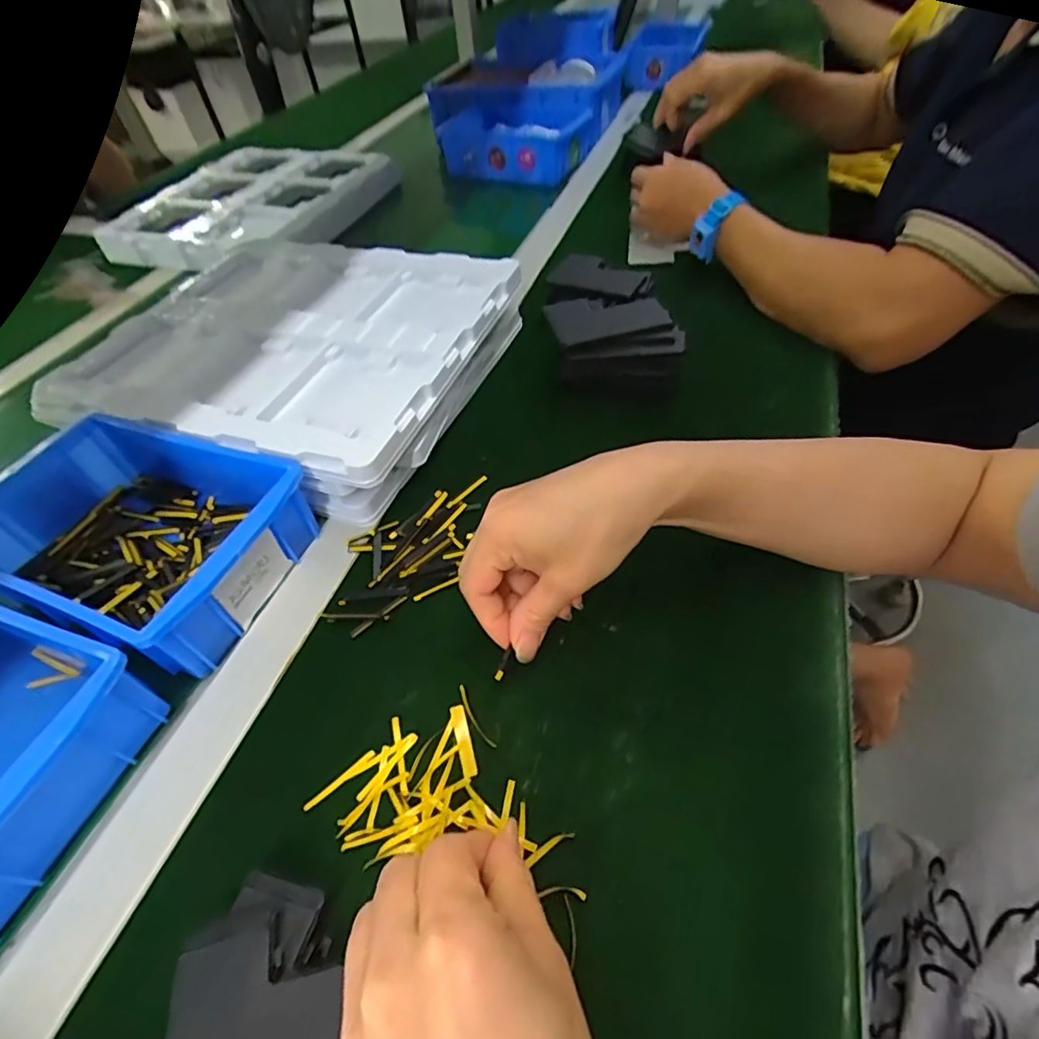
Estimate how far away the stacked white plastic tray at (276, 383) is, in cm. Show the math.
Endpoints: (42, 377), (461, 411)
Actual span ≈ 38.0 cm
Apparent span = √((461 − 42)² + (411 − 377)²) = 420 px
Focal length ≈ 540 px
Depth = focal length × actual span / apparent span = 540 × 38.0 / 420 = 48.9 cm
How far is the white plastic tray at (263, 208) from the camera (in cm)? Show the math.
Endpoints: (94, 240), (400, 171)
Actual span ≈ 48.2 cm
Apparent span = √((400 − 94)² + (240 − 171)²) = 314 px
Depth = focal length × actual span / apparent span = 540 × 48.2 / 314 = 82.9 cm
